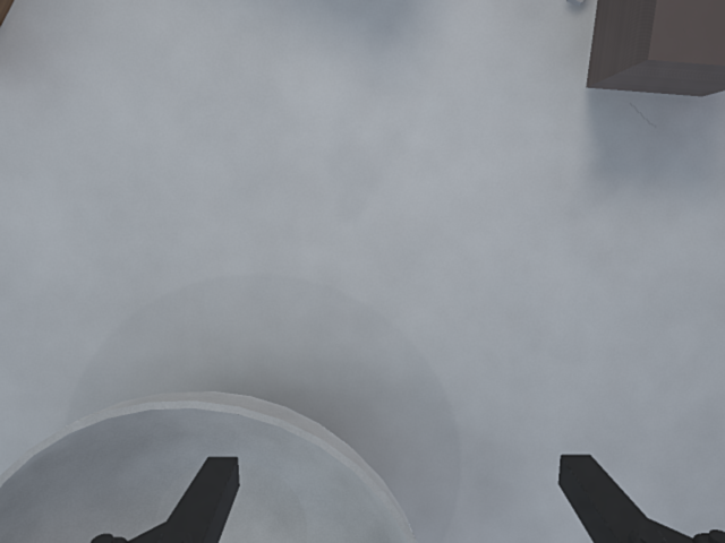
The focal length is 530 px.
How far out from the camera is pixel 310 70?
251mm

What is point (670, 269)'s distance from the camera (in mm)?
265

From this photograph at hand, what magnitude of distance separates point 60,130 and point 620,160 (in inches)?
10.56

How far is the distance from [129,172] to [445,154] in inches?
6.00

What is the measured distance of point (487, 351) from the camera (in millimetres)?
272

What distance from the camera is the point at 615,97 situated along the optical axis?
25.3 cm

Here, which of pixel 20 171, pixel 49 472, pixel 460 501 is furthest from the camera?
pixel 460 501

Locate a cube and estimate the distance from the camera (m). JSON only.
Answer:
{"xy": [658, 46], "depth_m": 0.196}

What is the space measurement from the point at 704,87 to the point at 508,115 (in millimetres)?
83

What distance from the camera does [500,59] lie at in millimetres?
250

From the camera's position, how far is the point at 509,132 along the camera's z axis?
0.255m

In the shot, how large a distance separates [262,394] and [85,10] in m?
0.201

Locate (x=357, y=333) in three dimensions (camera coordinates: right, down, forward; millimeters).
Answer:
(-3, 31, 270)

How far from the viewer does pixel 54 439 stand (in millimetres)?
205

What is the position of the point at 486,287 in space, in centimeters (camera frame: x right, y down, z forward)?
(6.2, 0.8, 26.7)

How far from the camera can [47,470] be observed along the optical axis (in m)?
0.235

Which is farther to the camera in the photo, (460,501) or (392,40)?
(460,501)

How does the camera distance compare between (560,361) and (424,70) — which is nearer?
(424,70)
